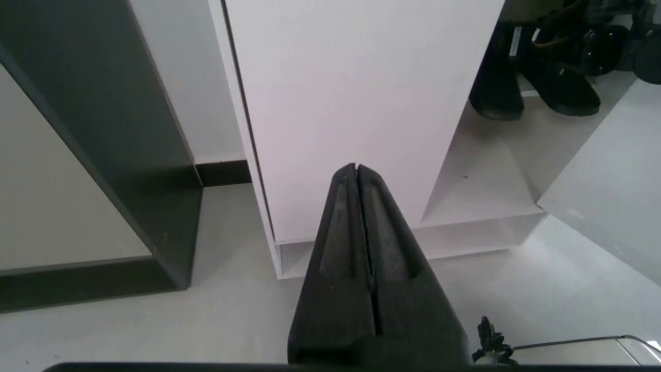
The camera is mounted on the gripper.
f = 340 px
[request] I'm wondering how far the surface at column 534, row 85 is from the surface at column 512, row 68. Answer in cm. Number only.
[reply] 3.8
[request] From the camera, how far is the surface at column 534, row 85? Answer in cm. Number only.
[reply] 44.2
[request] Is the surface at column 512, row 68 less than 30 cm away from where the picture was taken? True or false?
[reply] false
